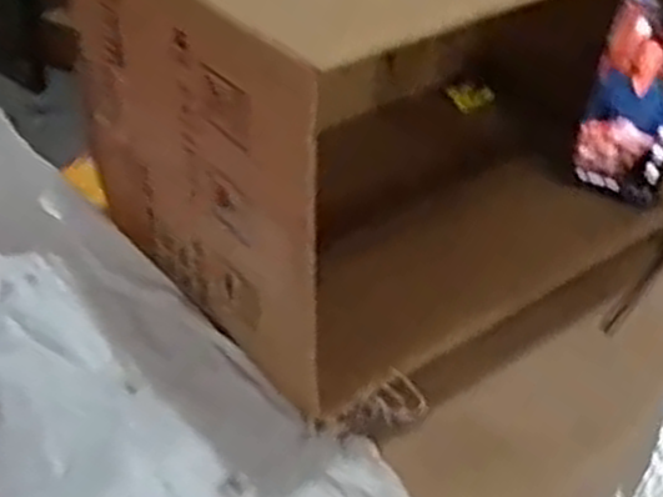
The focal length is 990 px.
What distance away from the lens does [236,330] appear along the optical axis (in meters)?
0.673

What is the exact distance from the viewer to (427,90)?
36.40 inches

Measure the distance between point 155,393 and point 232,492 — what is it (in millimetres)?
97

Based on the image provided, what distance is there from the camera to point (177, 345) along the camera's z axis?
671 millimetres

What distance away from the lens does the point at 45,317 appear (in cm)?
69.7

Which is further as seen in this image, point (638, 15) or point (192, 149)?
point (638, 15)

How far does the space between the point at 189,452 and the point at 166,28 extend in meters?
0.251

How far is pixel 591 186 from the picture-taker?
0.772 meters

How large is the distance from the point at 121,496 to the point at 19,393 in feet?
0.391

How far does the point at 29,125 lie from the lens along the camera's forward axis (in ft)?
6.972

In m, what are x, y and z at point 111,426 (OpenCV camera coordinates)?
(-0.133, 0.109, 0.632)

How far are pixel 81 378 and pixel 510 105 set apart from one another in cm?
49.1

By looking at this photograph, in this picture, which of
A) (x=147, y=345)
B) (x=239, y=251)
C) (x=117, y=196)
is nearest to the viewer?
(x=239, y=251)

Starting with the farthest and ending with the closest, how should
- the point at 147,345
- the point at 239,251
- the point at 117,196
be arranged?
the point at 117,196, the point at 147,345, the point at 239,251

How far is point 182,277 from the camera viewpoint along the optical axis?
0.691m

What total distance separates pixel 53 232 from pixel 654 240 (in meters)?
0.455

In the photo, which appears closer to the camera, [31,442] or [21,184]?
[31,442]

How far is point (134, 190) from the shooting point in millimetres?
705

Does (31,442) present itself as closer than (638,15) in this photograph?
Yes

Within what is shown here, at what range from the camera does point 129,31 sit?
63.7 cm

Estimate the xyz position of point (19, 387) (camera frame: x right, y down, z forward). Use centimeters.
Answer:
(-20.0, 9.0, 67.6)

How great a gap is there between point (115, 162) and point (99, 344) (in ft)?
0.439

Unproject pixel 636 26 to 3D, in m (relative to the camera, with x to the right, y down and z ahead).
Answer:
(0.228, -0.167, 0.725)
